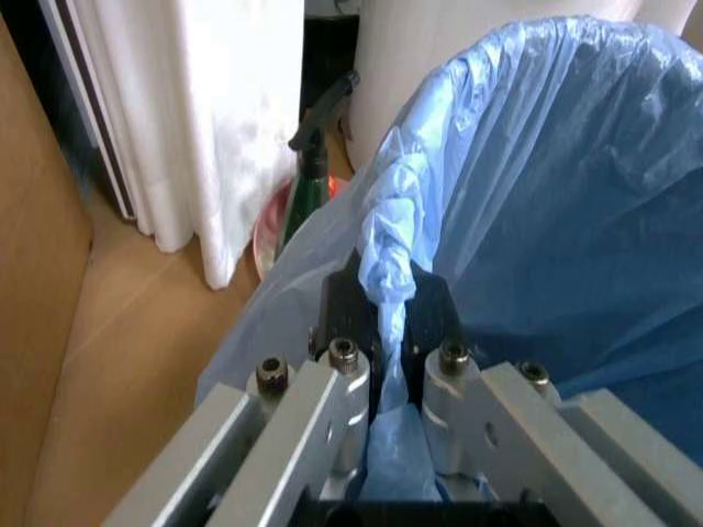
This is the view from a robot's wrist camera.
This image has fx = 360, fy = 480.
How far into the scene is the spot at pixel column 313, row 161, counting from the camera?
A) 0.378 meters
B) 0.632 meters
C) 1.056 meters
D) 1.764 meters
A
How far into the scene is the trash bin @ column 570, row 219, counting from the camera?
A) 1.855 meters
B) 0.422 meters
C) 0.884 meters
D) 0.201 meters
D
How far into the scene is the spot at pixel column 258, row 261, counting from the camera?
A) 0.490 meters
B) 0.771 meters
A
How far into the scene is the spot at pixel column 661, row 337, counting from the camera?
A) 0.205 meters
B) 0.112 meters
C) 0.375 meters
A
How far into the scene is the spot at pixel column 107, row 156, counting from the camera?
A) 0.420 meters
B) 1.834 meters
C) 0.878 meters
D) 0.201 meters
A
